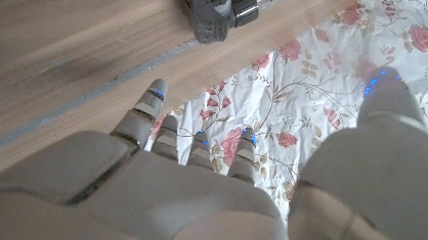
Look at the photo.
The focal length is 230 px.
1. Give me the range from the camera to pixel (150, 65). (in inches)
roughly 9.5 in
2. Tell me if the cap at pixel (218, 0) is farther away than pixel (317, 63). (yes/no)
no
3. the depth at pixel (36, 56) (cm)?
roughly 14.8 cm
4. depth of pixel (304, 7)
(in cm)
roughly 37.6 cm
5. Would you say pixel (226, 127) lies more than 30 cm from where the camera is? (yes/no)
yes
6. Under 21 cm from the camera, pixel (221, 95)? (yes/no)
no
